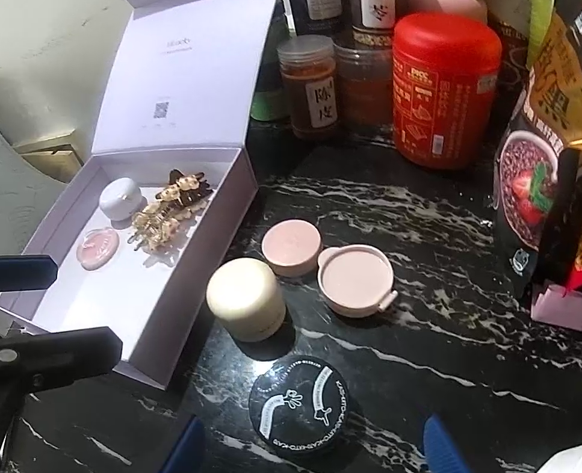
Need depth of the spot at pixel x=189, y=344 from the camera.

11.6in

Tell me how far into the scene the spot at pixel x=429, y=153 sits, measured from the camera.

14.0in

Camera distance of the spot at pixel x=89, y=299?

13.6in

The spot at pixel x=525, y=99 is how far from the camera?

9.8in

